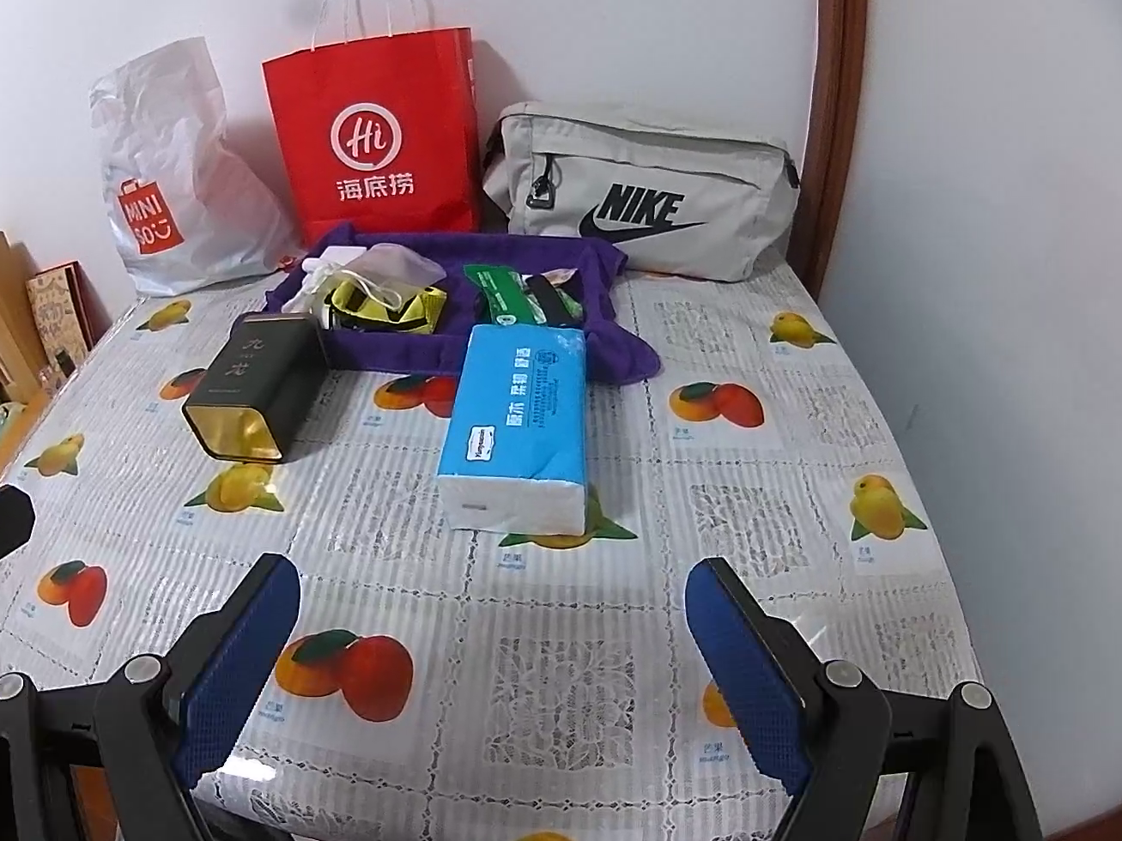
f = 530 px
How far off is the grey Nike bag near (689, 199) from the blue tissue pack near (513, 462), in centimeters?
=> The distance is about 39.3 cm.
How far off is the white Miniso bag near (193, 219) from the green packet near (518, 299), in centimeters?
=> The distance is about 39.8 cm.
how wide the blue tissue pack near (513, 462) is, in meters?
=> Something like 0.084 m.
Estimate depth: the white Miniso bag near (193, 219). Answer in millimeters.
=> About 518 mm.
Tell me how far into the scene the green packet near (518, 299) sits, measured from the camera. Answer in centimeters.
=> About 47.2 cm from the camera.
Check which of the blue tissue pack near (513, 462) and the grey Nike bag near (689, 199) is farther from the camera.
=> It would be the grey Nike bag.
